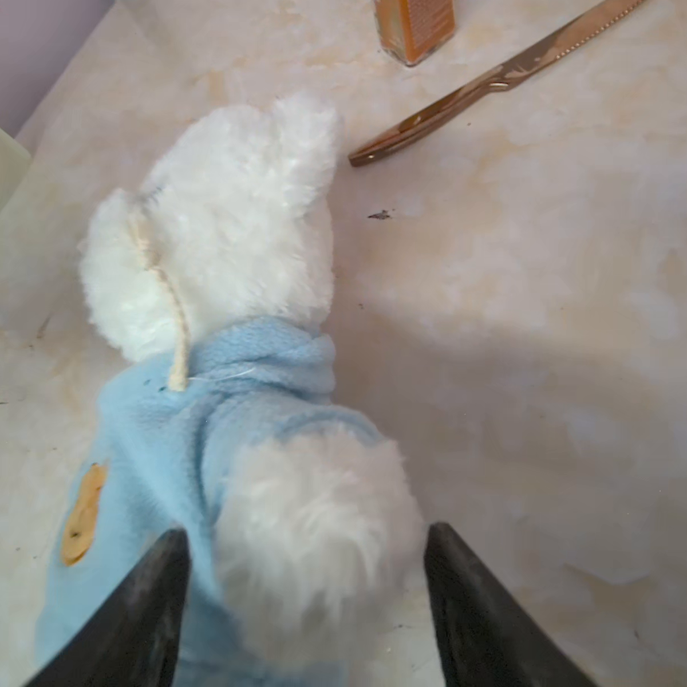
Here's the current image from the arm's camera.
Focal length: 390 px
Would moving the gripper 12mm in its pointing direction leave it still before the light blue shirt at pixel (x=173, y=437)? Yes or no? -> yes
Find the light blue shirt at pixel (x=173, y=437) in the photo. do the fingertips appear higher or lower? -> lower
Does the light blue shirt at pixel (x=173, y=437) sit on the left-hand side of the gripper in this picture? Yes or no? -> yes
